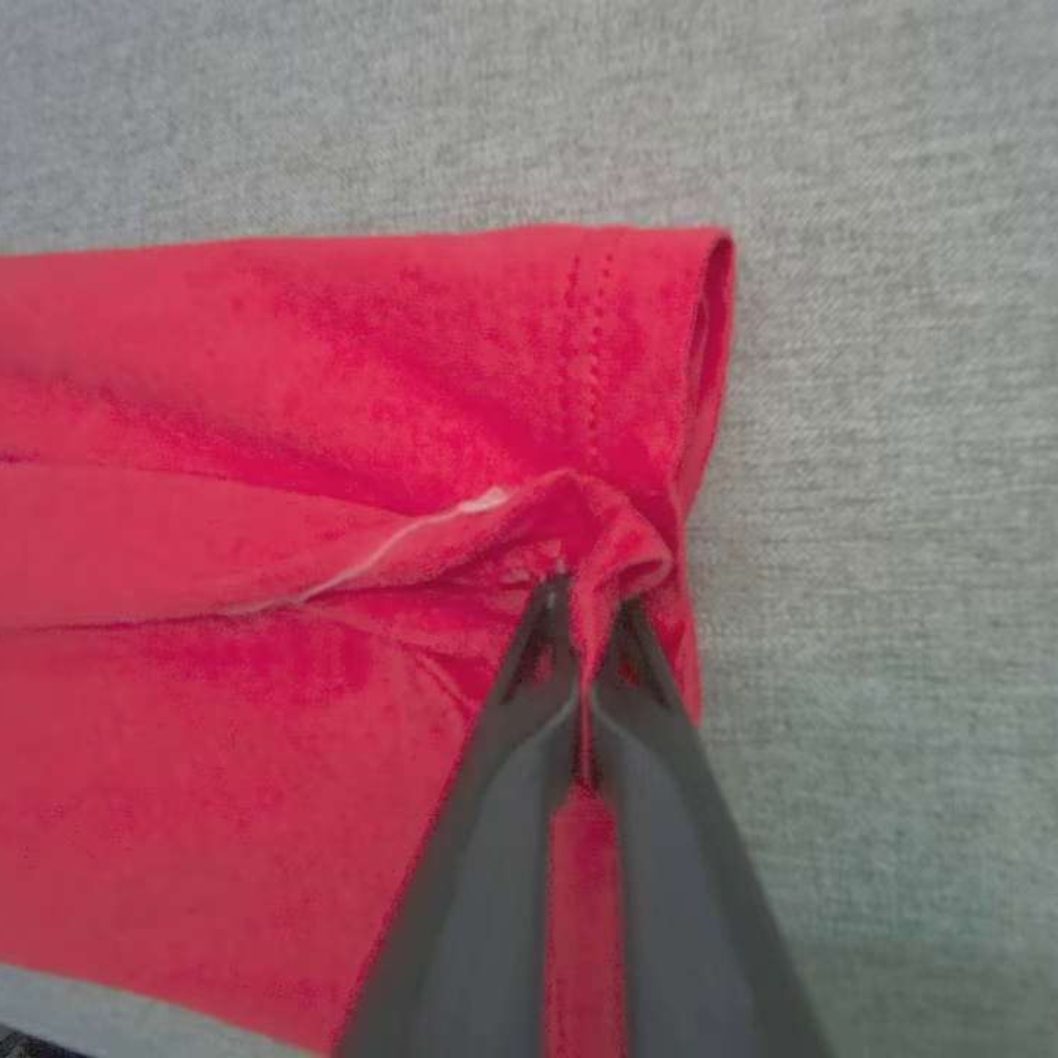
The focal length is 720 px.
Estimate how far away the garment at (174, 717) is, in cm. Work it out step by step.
Physical size ≈ 13.3 cm
Edges: (174, 247), (174, 999)
Size in pixels = 999 − 247 = 752 px
Distance = focal length × physical size / size in pixels = 720 × 13.3 / 752 = 12.7 cm
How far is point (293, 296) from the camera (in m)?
0.112
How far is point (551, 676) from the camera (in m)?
0.084
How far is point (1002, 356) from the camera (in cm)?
8.9
